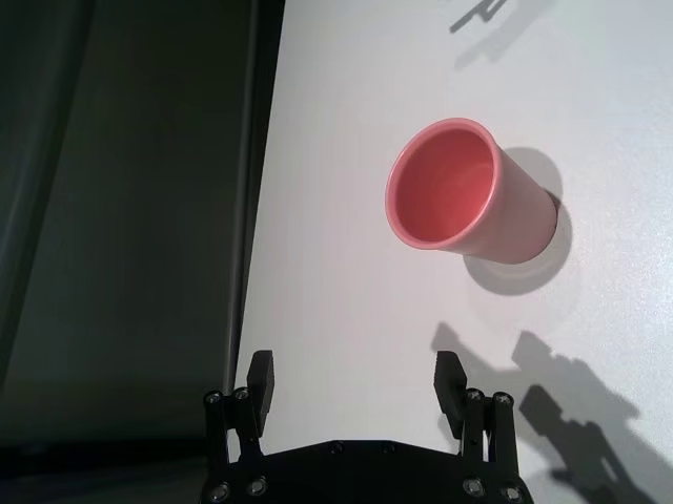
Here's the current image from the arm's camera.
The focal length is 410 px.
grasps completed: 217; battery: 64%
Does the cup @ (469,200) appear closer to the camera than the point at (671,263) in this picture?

No

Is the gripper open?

Yes, its jaws are apart.

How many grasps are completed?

217 grasps

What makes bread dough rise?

Yeast

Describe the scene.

A pink cup stands on a white surface, casting a shadow beside it. Black gripper jaws reach in from the bottom edge, with their shadow to the right. The left side of the view is a dark area beyond the surface's edge.

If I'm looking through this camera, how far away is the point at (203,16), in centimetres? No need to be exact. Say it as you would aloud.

One hundred thirteen centimetres

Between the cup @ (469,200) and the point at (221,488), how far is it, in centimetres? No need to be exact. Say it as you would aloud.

Twenty centimetres

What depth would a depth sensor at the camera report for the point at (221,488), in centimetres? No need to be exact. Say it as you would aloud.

Ten centimetres

